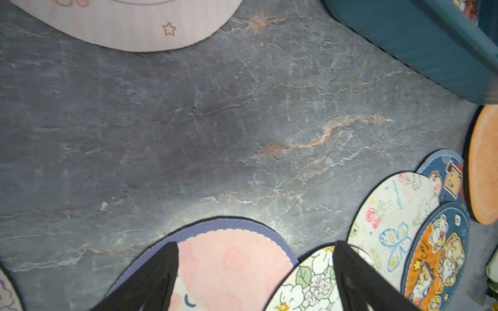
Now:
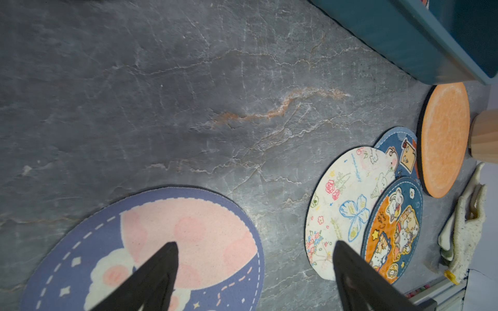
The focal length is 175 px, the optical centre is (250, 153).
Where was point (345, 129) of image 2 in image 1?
[387, 155]
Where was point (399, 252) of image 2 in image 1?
[442, 283]
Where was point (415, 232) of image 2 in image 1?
[460, 262]
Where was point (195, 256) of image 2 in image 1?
[239, 285]
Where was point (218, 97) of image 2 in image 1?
[265, 131]
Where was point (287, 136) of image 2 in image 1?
[328, 165]
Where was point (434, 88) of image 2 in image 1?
[483, 108]
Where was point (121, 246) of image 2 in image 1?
[177, 274]
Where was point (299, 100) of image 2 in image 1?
[341, 129]
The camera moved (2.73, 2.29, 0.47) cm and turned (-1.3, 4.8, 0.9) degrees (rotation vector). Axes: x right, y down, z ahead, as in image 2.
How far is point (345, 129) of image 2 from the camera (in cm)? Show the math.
Same point in image 1: (387, 155)
Lens distortion: small
Without the rotation = (387, 155) rotated by (1.3, -4.8, -0.9) degrees = (365, 149)
Shift in x = 365 - 345 = 20 px
Pixels from centre = 365 - 250 = 115 px
Depth = (focal length * move right - pixels from centre * move ahead) / shift = (175 * 2.73 - 115 * 0.47) / 20 = (477.75 - 54.05) / 20 = 423.7 / 20 = 21.2 cm
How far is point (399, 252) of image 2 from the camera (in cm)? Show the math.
Same point in image 1: (442, 283)
Lens distortion: small, but non-square pixels can throw off triangulation
Depth: about 30.1 cm
